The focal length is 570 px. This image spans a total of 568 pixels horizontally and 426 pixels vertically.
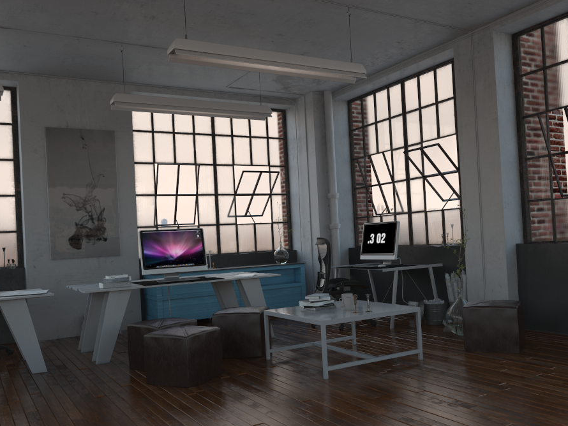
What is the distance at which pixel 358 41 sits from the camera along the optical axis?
6.39m

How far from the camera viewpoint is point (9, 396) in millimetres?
4297

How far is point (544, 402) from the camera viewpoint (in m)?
3.38

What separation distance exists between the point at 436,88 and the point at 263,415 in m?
5.08

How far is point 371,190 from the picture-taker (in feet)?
27.5

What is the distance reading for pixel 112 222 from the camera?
24.4 feet

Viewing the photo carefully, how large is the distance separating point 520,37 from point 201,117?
177 inches

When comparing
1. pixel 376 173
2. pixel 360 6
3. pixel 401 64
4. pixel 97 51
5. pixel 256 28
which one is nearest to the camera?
pixel 360 6

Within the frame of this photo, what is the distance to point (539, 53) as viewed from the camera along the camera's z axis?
5857 mm

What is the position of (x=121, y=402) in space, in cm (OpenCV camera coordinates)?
(-113, 132, 395)

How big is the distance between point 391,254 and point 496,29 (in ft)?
9.04

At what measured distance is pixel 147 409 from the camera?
12.2ft

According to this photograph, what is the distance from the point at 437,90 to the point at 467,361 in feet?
12.5

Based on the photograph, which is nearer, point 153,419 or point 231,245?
point 153,419

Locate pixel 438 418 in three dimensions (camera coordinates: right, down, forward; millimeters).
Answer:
(891, 1185, 3202)

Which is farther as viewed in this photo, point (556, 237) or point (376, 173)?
point (376, 173)

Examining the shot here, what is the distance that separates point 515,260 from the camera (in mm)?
5941

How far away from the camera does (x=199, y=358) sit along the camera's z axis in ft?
14.2

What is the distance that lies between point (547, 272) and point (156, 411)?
160 inches

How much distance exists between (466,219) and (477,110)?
1.21 metres

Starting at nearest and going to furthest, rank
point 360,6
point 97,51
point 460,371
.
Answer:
point 460,371
point 360,6
point 97,51

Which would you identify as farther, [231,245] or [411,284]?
[231,245]

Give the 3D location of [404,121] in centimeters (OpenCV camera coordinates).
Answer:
(163, -124, 766)
